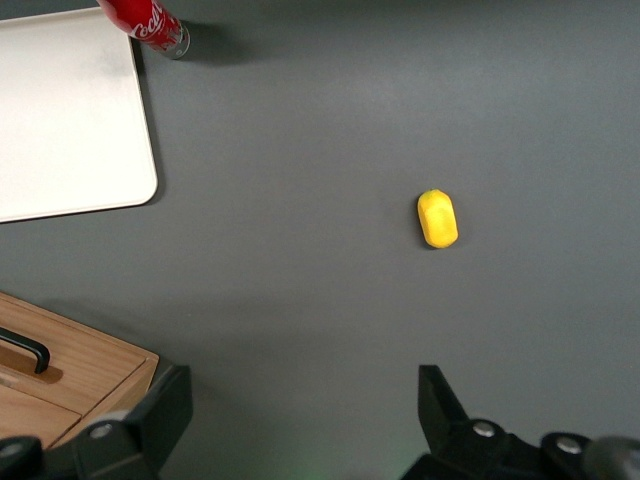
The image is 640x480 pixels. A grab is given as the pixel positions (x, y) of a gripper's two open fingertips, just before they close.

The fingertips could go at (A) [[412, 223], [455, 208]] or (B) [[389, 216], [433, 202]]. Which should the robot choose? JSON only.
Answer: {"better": "A", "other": "finger_hits_object"}

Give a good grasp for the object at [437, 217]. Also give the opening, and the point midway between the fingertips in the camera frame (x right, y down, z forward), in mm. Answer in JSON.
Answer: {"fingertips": [[412, 225], [456, 211]], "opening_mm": 63, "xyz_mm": [155, -31, 543]}

